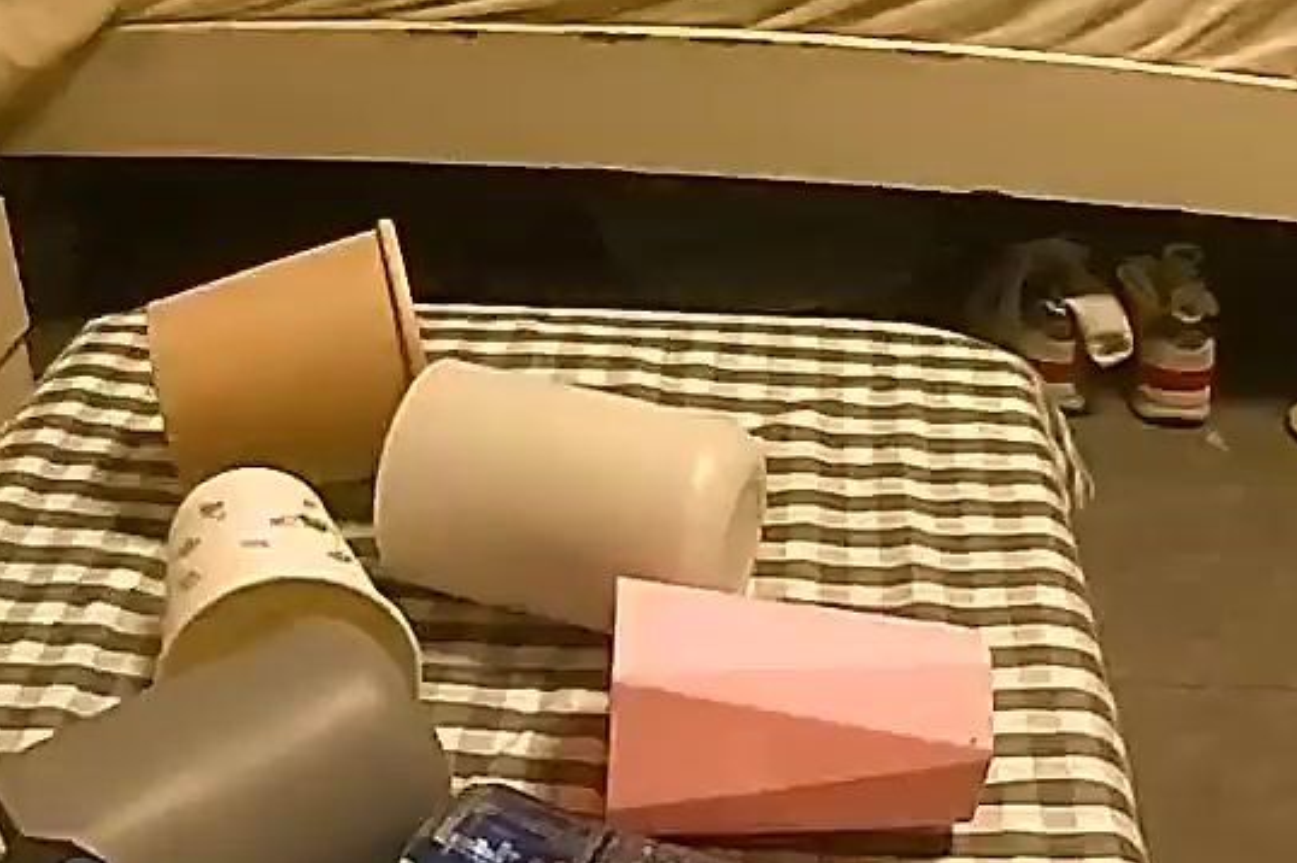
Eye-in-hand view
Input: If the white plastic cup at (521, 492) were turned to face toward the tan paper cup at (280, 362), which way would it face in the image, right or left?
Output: Left
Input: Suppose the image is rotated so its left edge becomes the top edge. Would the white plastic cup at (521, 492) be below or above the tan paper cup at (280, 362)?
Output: Below
